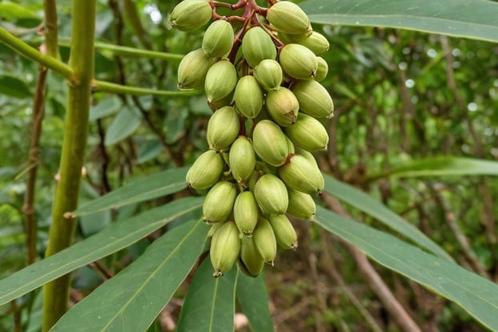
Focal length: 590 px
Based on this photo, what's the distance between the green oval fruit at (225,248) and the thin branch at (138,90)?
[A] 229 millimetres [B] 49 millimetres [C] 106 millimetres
C

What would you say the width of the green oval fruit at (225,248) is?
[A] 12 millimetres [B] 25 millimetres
A

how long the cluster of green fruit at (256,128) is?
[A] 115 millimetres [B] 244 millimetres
A

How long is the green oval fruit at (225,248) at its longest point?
24 millimetres

